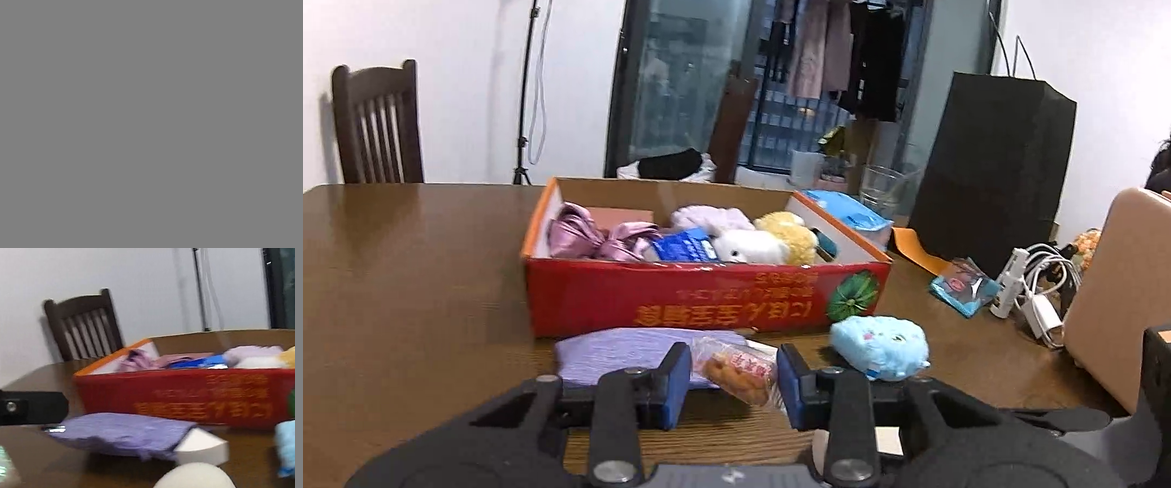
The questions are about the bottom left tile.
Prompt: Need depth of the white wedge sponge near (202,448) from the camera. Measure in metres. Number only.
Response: 0.228

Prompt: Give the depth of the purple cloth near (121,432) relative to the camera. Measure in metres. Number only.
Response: 0.251

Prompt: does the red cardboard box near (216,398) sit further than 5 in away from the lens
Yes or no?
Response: Yes

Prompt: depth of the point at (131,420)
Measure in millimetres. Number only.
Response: 273

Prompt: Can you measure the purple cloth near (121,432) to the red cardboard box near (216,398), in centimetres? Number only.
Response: 10.3

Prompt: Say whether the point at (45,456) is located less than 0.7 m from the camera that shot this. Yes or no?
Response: Yes

